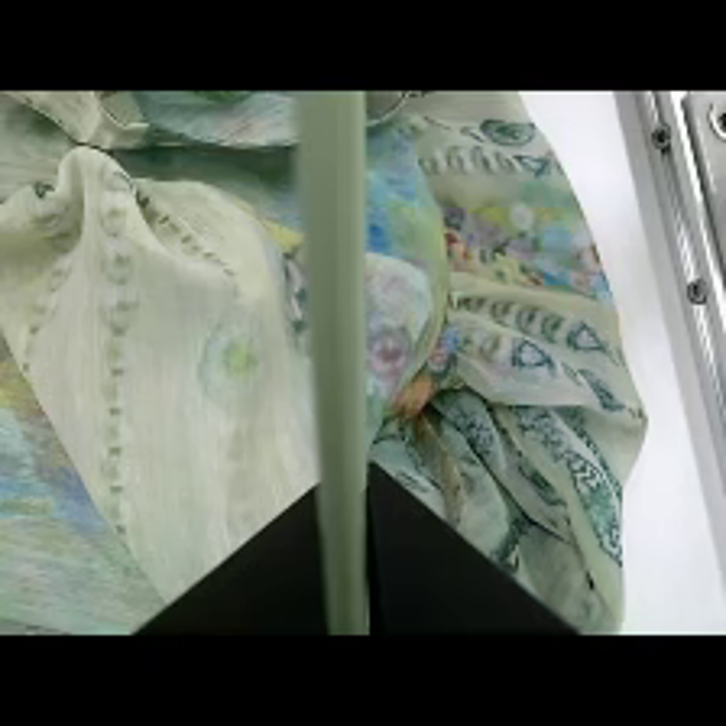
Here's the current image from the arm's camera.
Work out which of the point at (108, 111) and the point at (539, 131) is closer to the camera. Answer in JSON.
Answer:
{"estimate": "point at (108, 111)"}
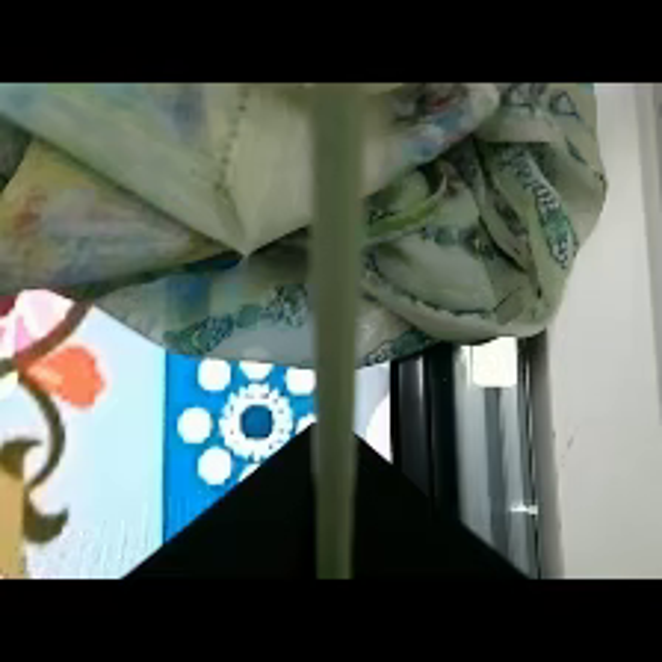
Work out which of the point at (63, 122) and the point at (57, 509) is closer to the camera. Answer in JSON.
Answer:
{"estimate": "point at (63, 122)"}
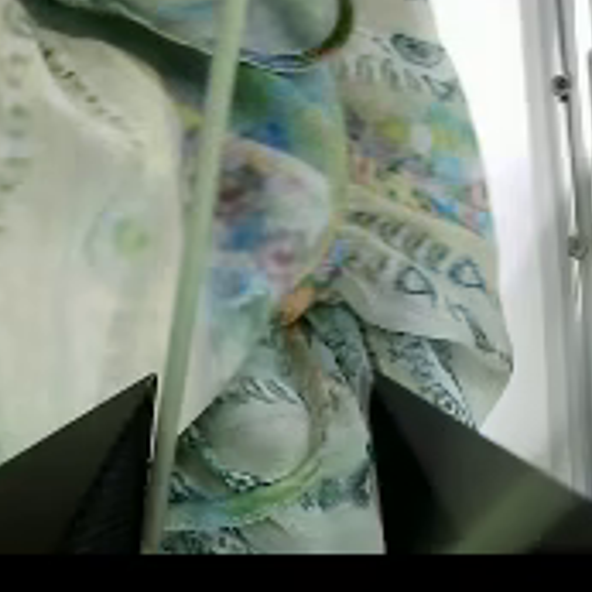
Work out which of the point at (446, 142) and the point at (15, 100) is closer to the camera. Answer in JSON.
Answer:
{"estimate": "point at (15, 100)"}
